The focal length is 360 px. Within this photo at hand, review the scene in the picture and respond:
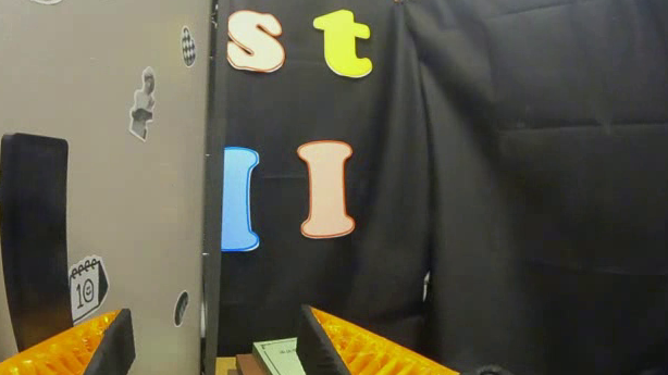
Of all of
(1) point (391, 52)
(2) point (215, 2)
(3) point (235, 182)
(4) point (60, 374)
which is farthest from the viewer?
(1) point (391, 52)

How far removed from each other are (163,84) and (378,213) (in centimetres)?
79.9

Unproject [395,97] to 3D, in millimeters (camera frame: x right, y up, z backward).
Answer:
(197, 296, -1011)

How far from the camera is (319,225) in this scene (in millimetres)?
914

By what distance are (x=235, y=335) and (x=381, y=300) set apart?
43.2 cm

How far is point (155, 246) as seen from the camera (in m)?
0.25

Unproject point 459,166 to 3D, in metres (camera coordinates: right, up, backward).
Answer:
(0.348, 0.057, -0.909)

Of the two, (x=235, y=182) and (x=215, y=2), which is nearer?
(x=215, y=2)

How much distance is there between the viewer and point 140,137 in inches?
8.69

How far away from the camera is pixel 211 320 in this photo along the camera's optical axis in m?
0.38

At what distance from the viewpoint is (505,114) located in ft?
2.65

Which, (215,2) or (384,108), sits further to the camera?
(384,108)

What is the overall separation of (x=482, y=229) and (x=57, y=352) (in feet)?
2.97

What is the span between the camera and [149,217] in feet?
0.79

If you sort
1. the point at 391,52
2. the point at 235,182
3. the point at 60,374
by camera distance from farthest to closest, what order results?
the point at 391,52 > the point at 235,182 > the point at 60,374

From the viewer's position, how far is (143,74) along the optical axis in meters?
0.22

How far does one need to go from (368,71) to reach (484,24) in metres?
0.40

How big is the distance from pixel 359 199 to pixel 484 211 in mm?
347

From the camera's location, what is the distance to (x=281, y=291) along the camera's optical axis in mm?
877

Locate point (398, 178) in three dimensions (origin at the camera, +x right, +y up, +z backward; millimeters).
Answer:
(189, 26, -995)

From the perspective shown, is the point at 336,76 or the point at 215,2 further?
the point at 336,76

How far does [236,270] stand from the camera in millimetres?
817

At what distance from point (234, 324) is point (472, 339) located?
0.64 meters
